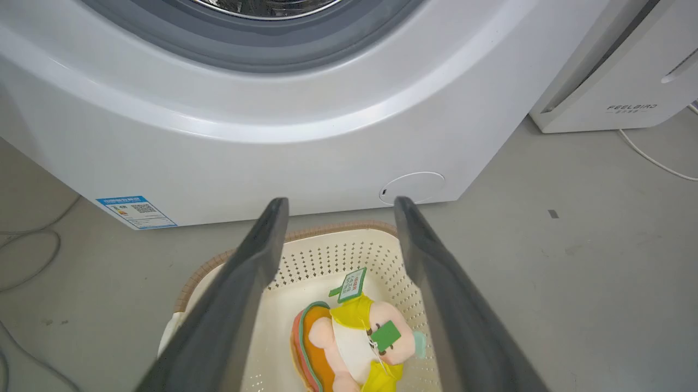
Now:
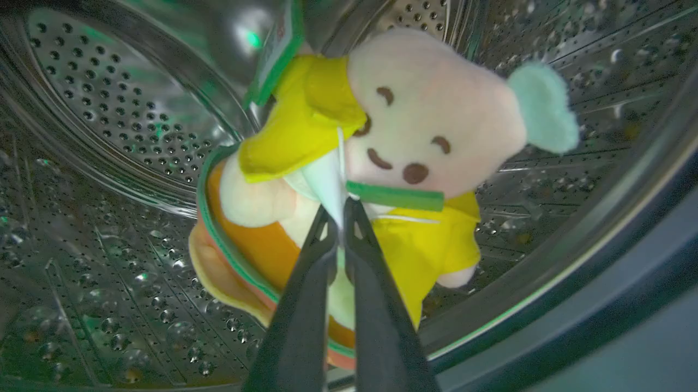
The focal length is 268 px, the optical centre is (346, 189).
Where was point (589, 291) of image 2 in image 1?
out of view
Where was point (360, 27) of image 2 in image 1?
out of view
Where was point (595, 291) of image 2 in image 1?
out of view
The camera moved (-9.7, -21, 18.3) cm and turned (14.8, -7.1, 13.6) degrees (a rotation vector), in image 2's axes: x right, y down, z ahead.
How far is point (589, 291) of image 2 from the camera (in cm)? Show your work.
Same point in image 1: out of view, so can't triangulate
Estimated depth: about 12.7 cm
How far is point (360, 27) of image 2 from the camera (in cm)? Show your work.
Same point in image 1: out of view, so can't triangulate
Estimated depth: about 30.5 cm
